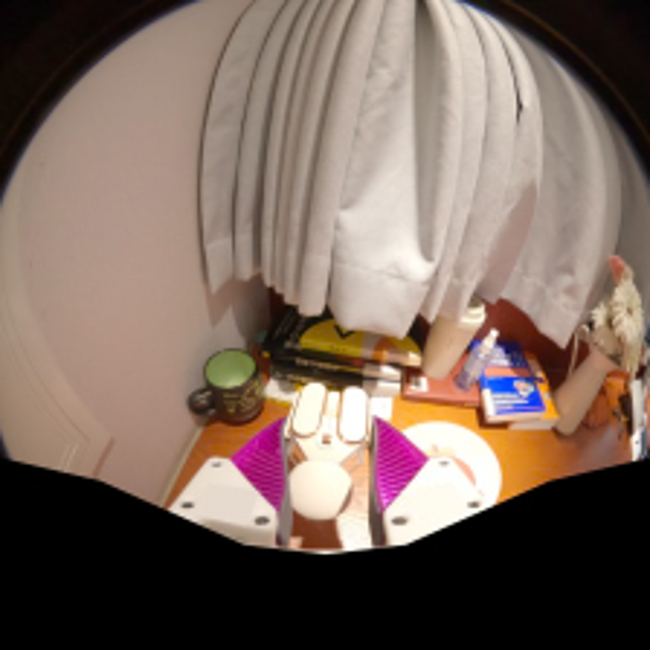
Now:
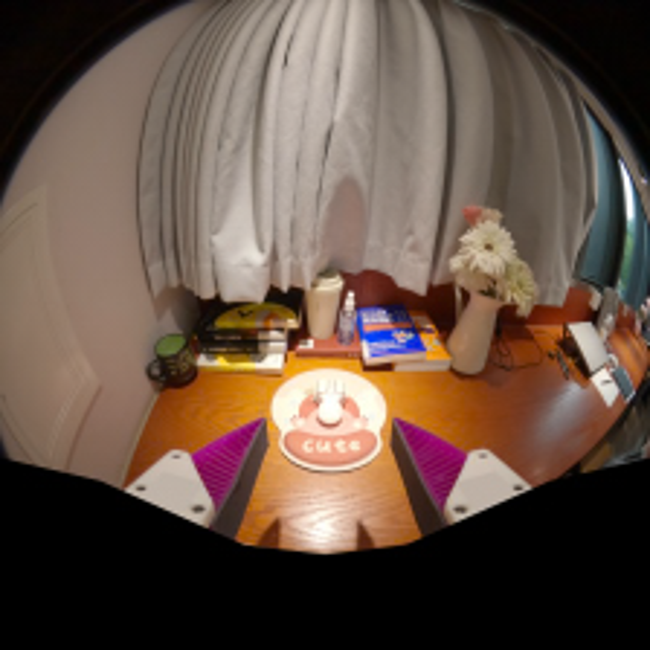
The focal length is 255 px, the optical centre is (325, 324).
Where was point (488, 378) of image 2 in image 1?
[577, 439]
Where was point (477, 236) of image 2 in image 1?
[624, 296]
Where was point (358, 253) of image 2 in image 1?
[503, 279]
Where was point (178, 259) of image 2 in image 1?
[259, 239]
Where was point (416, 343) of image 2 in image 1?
[536, 399]
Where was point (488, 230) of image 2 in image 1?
[630, 292]
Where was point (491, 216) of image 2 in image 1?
[629, 274]
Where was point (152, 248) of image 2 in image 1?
[217, 214]
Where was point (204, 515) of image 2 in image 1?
on the gripper
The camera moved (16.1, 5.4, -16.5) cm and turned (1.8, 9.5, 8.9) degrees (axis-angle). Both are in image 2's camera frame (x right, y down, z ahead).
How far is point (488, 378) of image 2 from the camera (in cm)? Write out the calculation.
Match in image 1: (577, 439)
Lens distortion: too large to triangulate
Estimated depth ≈ 55.6 cm
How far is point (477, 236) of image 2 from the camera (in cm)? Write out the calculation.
Match in image 1: (624, 296)
Lens distortion: too large to triangulate
Estimated depth ≈ 39.7 cm
